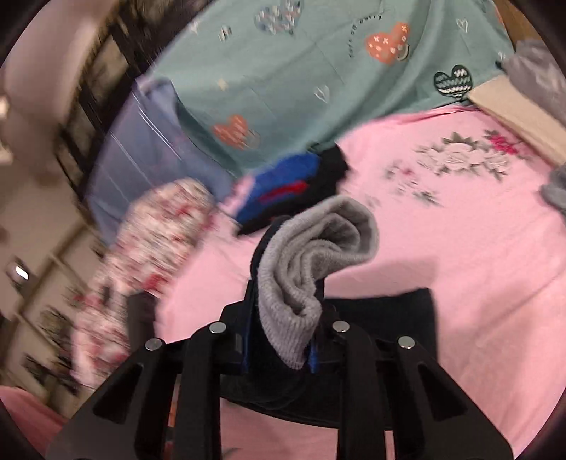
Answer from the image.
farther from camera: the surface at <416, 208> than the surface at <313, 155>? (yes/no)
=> No.
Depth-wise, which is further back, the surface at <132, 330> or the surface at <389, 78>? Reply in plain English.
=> The surface at <389, 78> is farther.
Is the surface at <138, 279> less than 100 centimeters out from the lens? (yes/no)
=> Yes.
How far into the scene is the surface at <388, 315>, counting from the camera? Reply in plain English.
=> Somewhere near 18.5 centimeters.
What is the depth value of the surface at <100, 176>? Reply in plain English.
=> I'd estimate 101.7 centimeters.
